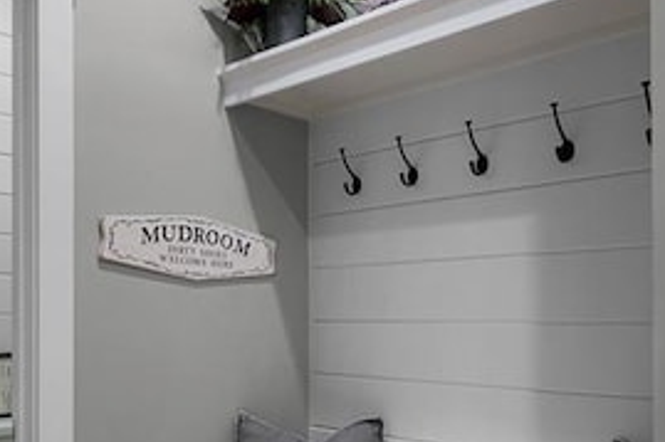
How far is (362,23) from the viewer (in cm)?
186

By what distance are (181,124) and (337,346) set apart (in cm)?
82

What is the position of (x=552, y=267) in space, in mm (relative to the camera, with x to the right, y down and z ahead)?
(553, 124, 1798)

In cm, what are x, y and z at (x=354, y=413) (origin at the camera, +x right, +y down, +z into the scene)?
(7, 60, 218)

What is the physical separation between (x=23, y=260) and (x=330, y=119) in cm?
106

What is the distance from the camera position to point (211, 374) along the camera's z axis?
2008mm

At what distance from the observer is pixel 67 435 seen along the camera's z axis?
1663 mm

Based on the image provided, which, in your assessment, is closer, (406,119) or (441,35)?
(441,35)

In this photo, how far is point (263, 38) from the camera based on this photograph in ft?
6.98

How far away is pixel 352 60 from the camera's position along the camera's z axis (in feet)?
6.27

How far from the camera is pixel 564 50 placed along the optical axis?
1.84 meters

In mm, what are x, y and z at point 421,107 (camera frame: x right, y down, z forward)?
(257, -316, 2119)

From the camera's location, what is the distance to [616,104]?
5.73 ft

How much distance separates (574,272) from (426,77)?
681 millimetres

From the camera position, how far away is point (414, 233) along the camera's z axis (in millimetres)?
2101

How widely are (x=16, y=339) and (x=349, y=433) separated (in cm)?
93

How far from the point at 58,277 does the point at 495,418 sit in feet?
3.77

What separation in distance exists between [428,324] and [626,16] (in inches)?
36.2

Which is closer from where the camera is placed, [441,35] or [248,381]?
[441,35]

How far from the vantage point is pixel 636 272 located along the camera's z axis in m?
1.65
